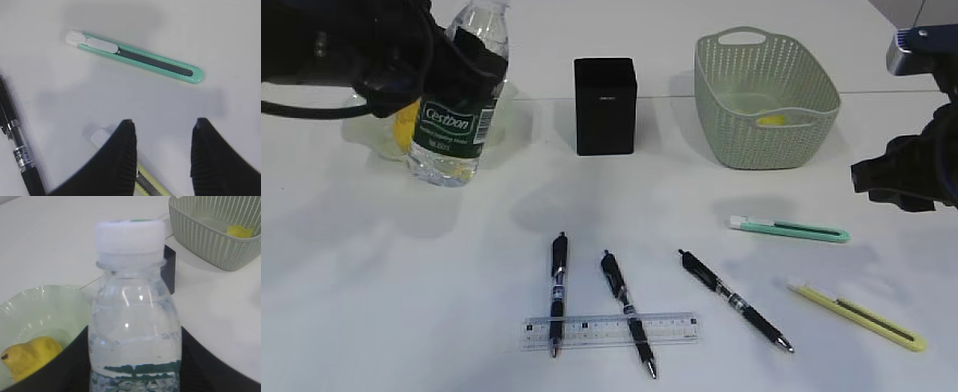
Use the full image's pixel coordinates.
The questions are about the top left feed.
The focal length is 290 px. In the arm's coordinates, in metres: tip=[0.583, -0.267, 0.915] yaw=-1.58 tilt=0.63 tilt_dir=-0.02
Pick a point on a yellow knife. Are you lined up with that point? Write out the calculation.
Yellow knife: at (157, 192)
Spot straight below the gripper: (158, 126)
Offset right in the image: about -0.001 m
Offset up in the image: about -0.051 m
Image right, in the arm's axes = (cos(yaw), sin(yaw)) = (cos(-1.58), sin(-1.58)) = (-0.009, -1.000)
Image up, in the arm's axes = (-sin(yaw), cos(yaw)) = (1.000, -0.009)
Move = offset right * image right + offset up * image up = -0.001 * (-0.009, -1.000) + (-0.051) * (1.000, -0.009) = (-0.051, 0.001) m
Goal = tip + move = (0.583, -0.267) + (-0.051, 0.001) = (0.532, -0.266) m
Distance to move = sqrt((-0.051)^2 + 0.001^2) = 0.051 m
Lined up (within 0.02 m)? 0.051 >= 0.02, so no
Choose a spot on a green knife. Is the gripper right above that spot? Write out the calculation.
Green knife: at (134, 56)
Spot straight below the gripper: (158, 126)
Offset right in the image: about -0.021 m
Offset up in the image: about 0.062 m
Image right, in the arm's axes = (cos(yaw), sin(yaw)) = (cos(-1.58), sin(-1.58)) = (-0.009, -1.000)
Image up, in the arm's axes = (-sin(yaw), cos(yaw)) = (1.000, -0.009)
Move = offset right * image right + offset up * image up = -0.021 * (-0.009, -1.000) + 0.062 * (1.000, -0.009) = (0.062, 0.020) m
Goal = tip + move = (0.583, -0.267) + (0.062, 0.020) = (0.645, -0.247) m
Distance to move = sqrt(0.062^2 + 0.020^2) = 0.065 m
Lined up (within 0.02 m)? 0.065 >= 0.02, so no
